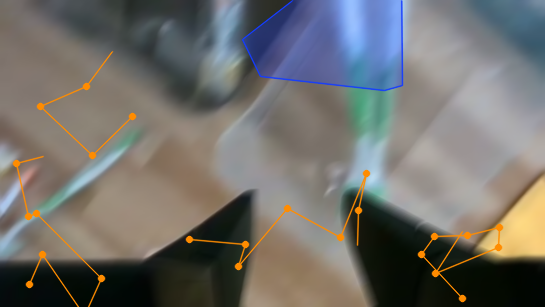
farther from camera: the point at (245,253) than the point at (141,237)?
no
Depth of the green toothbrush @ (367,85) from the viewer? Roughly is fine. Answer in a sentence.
The camera sees the green toothbrush @ (367,85) at a depth of 23 cm.
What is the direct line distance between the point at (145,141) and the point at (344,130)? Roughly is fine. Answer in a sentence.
Between the point at (145,141) and the point at (344,130), the distance is 17 cm.
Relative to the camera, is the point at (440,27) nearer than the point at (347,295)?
yes
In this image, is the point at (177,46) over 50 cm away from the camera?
no
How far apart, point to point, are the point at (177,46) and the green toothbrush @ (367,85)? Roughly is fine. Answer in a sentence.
The point at (177,46) and the green toothbrush @ (367,85) are 16 cm apart.
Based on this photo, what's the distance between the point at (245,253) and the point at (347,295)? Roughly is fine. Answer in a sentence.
The actual distance between the point at (245,253) and the point at (347,295) is close to 21 cm.
